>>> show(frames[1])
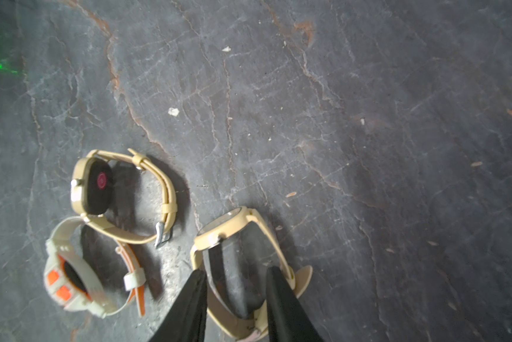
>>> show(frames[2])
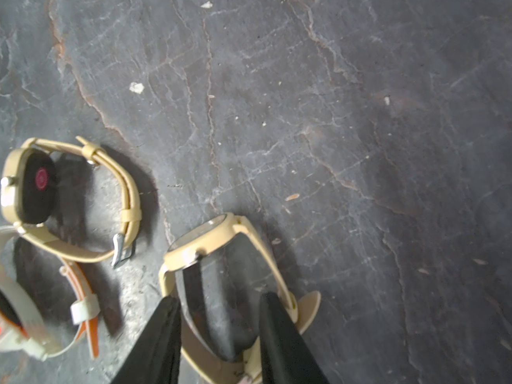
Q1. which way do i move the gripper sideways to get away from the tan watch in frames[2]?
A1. Right.

